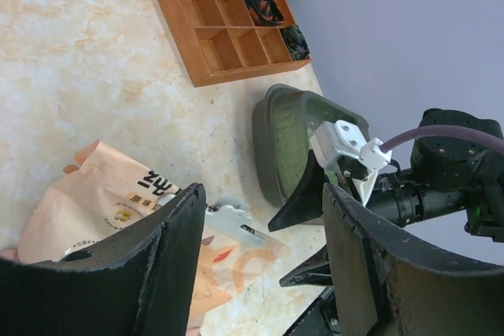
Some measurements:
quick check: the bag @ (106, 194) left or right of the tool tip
Left.

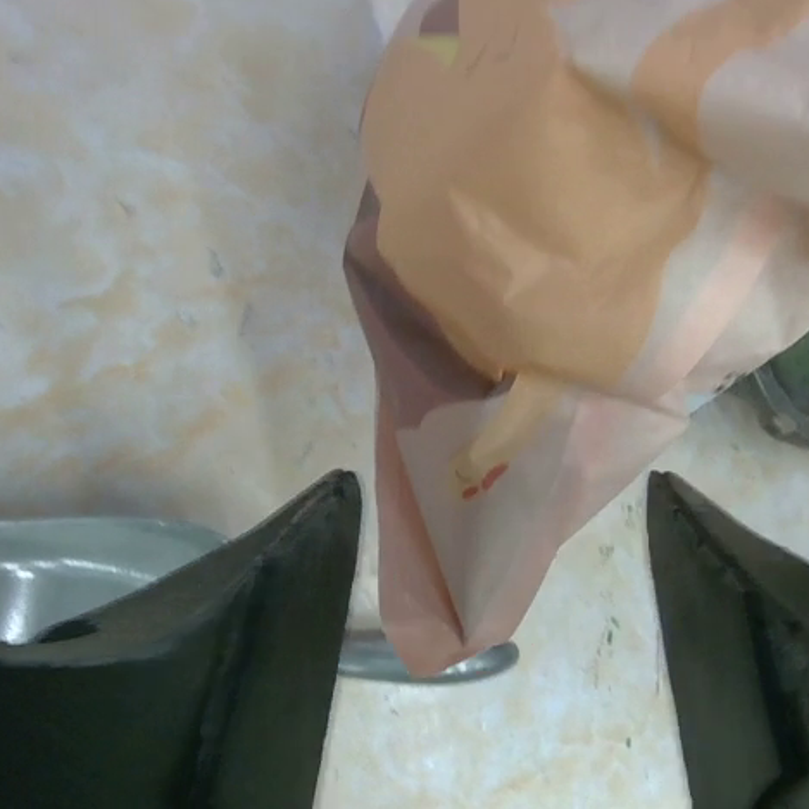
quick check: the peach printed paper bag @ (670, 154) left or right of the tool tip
Right.

